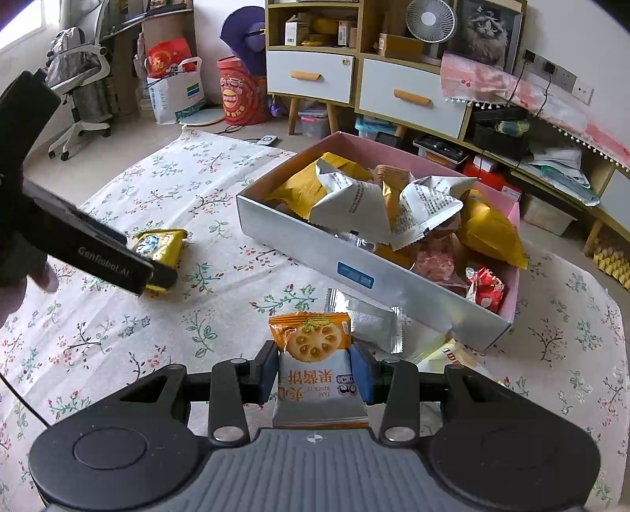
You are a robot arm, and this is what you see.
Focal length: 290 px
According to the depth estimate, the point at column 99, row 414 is 51 mm from the camera.
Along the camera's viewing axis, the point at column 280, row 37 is 854 mm out.
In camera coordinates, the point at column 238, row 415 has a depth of 64 mm.
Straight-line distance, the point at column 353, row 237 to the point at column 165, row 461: 222 mm.
